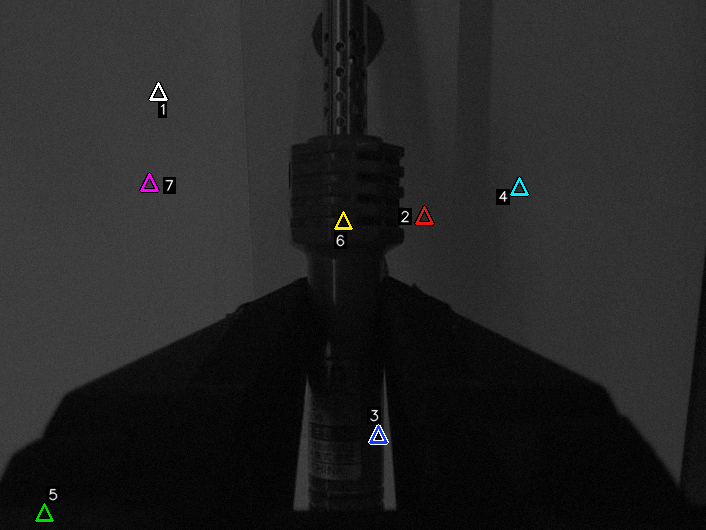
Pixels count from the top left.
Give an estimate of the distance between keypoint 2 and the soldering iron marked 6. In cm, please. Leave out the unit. 7.8
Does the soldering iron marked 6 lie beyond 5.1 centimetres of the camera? Yep.
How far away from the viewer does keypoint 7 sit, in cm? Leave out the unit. 19.3
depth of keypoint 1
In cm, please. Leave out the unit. 18.7
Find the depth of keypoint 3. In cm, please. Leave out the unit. 12.9
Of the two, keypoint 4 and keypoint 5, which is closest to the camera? keypoint 5
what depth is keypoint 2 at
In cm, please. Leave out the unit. 19.6
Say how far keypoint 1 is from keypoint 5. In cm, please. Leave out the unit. 15.1
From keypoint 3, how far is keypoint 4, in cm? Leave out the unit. 9.9
